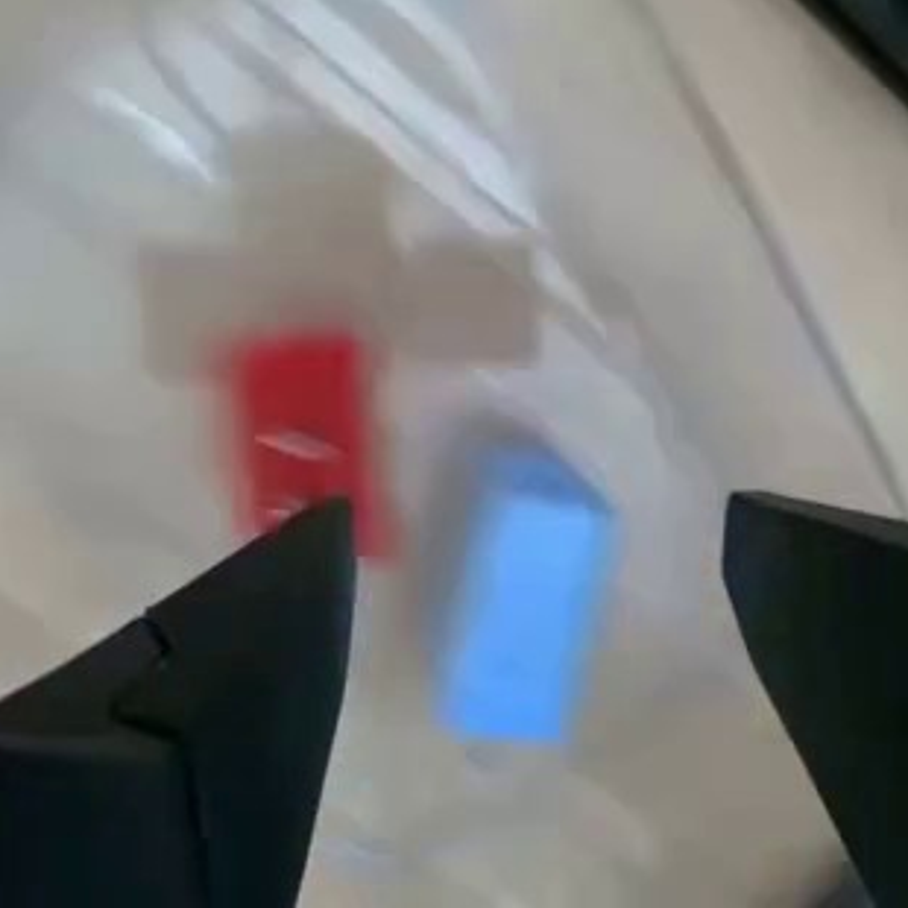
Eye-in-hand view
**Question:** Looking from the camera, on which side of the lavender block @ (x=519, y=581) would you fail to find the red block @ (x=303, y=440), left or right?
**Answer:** Right.

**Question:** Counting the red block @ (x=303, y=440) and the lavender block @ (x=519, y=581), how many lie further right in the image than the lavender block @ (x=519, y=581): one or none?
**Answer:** None.

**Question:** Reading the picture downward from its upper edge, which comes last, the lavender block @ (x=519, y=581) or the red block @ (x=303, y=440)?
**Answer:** The lavender block.

